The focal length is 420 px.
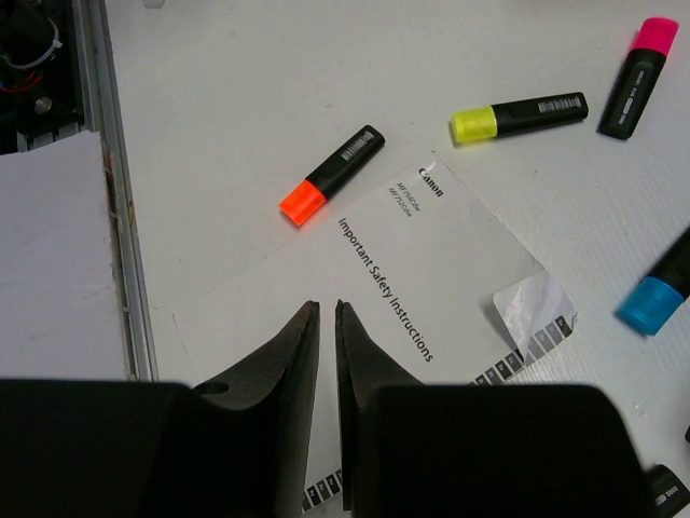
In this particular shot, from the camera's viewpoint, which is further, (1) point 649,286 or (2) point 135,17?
(2) point 135,17

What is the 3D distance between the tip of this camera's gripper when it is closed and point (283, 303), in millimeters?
194

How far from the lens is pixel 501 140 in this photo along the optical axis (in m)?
0.349

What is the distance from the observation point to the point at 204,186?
38.6cm

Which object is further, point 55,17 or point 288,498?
point 55,17

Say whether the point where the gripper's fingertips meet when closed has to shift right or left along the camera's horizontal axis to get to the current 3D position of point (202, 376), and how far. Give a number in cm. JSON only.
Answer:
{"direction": "left", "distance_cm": 10.7}

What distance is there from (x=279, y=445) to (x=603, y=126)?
361 millimetres

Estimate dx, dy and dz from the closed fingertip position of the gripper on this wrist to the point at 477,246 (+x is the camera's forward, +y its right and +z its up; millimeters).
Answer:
(155, 101, 30)

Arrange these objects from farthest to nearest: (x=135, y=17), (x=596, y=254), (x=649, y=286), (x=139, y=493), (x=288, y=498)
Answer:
(x=135, y=17), (x=596, y=254), (x=649, y=286), (x=288, y=498), (x=139, y=493)

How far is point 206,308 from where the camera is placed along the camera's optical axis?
35.0cm

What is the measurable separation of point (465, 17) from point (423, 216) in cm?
20.5

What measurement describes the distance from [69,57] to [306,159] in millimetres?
301

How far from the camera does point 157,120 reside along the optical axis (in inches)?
16.44

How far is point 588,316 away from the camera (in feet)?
0.988

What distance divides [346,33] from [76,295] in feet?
1.145

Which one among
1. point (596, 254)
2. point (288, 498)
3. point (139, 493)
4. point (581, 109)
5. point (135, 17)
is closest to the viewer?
point (139, 493)

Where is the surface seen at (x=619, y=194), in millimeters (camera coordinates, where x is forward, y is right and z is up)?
(321, 210, 54)

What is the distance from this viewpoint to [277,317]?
1.101 feet

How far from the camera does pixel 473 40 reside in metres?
0.380

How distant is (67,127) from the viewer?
432 millimetres

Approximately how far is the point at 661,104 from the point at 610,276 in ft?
0.499

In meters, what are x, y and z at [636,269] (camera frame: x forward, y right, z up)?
(0.304, 0.212, -0.003)

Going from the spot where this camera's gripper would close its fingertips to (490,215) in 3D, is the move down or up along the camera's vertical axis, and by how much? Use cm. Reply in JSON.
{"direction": "up", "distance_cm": 5.3}

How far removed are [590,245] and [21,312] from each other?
48.4 cm

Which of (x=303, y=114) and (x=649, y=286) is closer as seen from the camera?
(x=649, y=286)

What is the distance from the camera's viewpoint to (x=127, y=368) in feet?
1.132

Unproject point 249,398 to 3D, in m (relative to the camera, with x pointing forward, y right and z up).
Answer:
(0.068, -0.015, -0.021)
